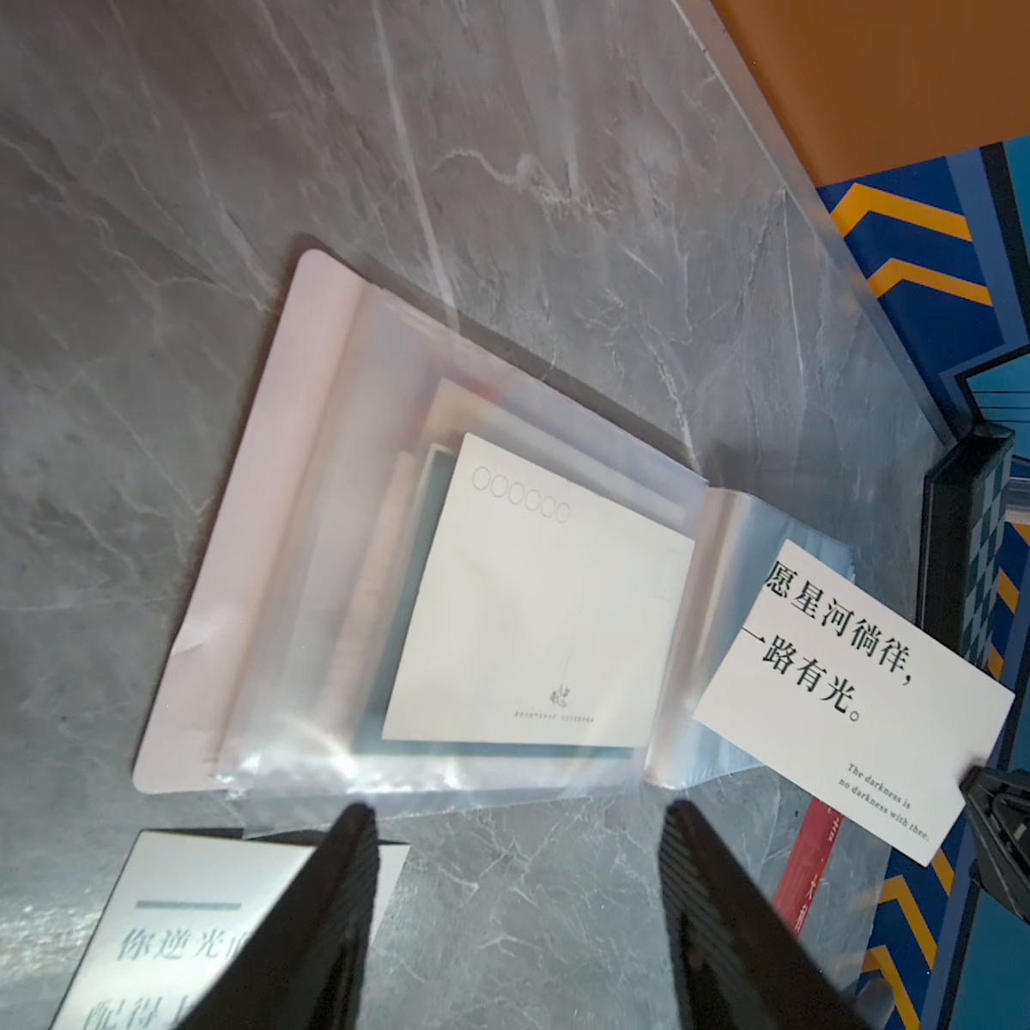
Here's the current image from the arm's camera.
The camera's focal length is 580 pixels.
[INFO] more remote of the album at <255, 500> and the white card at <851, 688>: the white card
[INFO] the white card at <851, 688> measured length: 13.3 centimetres
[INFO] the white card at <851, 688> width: 9.3 centimetres
